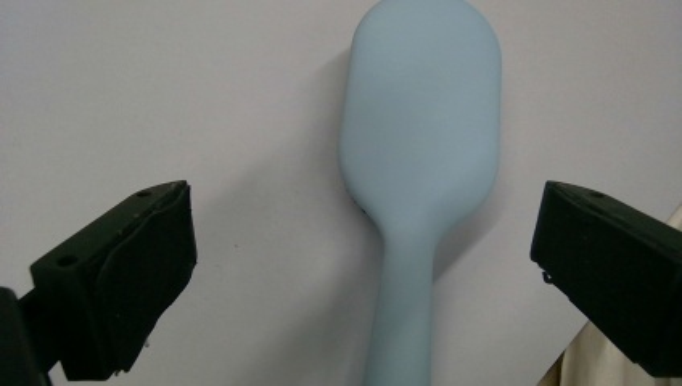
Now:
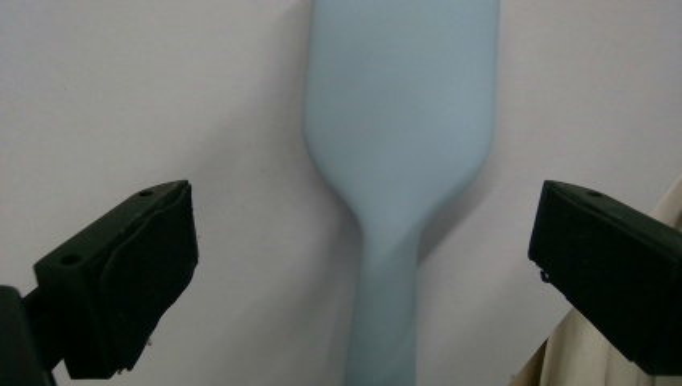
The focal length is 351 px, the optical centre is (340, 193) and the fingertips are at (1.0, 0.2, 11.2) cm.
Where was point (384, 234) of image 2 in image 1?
[403, 239]
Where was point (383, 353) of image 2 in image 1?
[402, 352]
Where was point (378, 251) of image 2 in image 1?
[398, 254]
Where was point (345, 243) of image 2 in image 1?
[368, 261]
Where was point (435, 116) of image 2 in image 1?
[449, 142]
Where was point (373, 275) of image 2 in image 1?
[393, 277]
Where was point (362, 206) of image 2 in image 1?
[386, 217]
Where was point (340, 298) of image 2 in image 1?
[360, 308]
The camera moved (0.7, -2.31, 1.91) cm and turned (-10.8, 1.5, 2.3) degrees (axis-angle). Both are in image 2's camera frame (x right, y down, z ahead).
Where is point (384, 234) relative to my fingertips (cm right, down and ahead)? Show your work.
Match in image 1: (403, 239)
Lens distortion: small
With the camera's turn undone = (403, 239) rotated by (10.8, -1.5, -2.3) degrees = (394, 170)
Disparity in y = 170 - 234 = -64 px
Pixels from centre = 170 - 193 = -23 px
Depth = (focal length * move down - pixels from centre * move ahead) / disparity = (351 * (-2.31) - (-23) * 1.91) / (-64) = (-810.81 - (-43.93)) / (-64) = -766.88 / (-64) = 12.0 cm
Right of the camera = (x - centre x) * depth / focal length = (384 - 340) * 12.0 / 351 = 1.5 cm
Down from the camera = (y - centre y) * depth / focal length = (234 - 193) * 12.0 / 351 = 1.4 cm
Offset = (right, down, depth) - fingertips = (1.5, 1.4, 12.0) - (1.0, 0.2, 11.2) = (0.5, 1.2, 0.8) cm
If I closed now, would that point be between the fingertips? maybe
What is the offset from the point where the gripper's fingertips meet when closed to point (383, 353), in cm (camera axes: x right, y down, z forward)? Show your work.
Match in image 1: (402, 352)
Lens distortion: small
With the camera's turn undone = (402, 352) rotated by (10.8, -1.5, -2.3) degrees = (394, 275)
Disparity in y = 275 - 353 = -78 px
Pixels from centre = 275 - 193 = 82 px
Depth = (focal length * move down - pixels from centre * move ahead) / disparity = (351 * (-2.31) - 82 * 1.91) / (-78) = (-810.81 - 156.62) / (-78) = -967.43 / (-78) = 12.4 cm
Right of the camera = (x - centre x) * depth / focal length = (383 - 340) * 12.4 / 351 = 1.5 cm
Down from the camera = (y - centre y) * depth / focal length = (353 - 193) * 12.4 / 351 = 5.7 cm
Offset = (right, down, depth) - fingertips = (1.5, 5.7, 12.4) - (1.0, 0.2, 11.2) = (0.5, 5.5, 1.2) cm
If I closed now, would that point be between the fingertips? no
